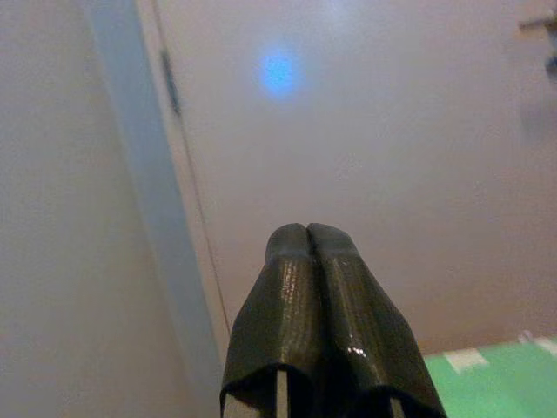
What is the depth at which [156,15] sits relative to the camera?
727mm

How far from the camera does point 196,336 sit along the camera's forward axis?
0.868m

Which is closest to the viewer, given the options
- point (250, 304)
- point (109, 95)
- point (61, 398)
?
point (250, 304)

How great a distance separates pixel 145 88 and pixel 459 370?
0.753 metres

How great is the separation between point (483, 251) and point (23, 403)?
0.898 metres

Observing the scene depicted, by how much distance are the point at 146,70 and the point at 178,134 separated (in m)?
0.145

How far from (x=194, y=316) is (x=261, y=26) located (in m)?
0.673

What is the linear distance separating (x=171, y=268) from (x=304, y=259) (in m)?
0.812

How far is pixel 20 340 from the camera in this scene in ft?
1.243

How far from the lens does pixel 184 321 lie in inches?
33.82

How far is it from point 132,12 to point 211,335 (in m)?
0.743

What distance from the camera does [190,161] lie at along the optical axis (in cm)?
78.1

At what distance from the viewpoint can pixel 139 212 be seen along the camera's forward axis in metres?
0.774

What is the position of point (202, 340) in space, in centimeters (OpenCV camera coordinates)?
(-19.6, 32.5, 87.2)

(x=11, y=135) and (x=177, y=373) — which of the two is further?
(x=177, y=373)

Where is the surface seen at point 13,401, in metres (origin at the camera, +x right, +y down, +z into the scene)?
(-0.271, 0.194, 0.357)

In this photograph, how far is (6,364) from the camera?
0.356 meters

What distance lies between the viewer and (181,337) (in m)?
0.857

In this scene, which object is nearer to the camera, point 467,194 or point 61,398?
point 61,398

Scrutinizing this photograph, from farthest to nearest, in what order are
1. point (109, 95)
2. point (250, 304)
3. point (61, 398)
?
point (109, 95)
point (61, 398)
point (250, 304)

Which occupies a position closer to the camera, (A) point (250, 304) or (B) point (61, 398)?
(A) point (250, 304)

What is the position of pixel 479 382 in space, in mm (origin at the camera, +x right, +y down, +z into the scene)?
(230, 201, 407)

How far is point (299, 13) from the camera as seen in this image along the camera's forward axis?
72.4 centimetres
